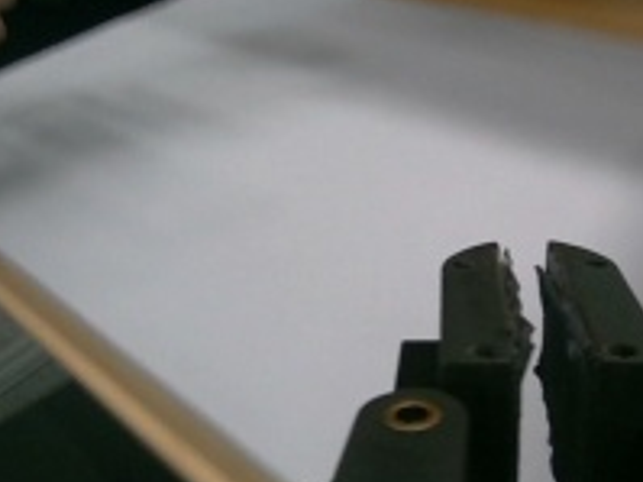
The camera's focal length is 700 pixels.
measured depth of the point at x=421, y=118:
36.5 centimetres
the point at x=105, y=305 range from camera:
31.3 centimetres
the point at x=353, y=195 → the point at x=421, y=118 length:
6.9 centimetres
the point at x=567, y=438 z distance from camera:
8.1 centimetres
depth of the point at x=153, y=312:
30.1 centimetres
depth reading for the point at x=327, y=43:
46.4 centimetres
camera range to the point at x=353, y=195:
32.6 centimetres
